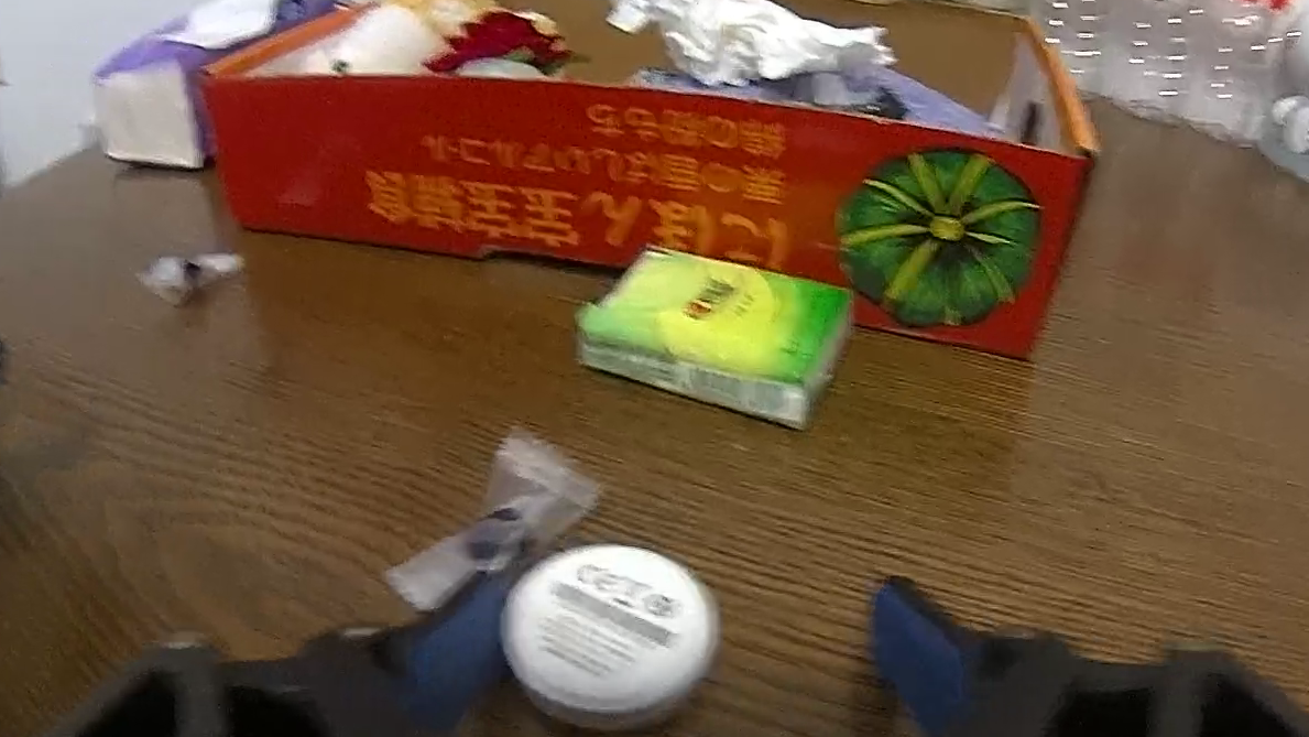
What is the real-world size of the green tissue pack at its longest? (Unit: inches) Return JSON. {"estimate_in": 2.6}
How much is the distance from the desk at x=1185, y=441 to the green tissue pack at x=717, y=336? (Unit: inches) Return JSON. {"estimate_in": 5.8}
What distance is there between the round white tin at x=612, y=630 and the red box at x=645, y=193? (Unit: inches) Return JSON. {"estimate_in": 5.7}
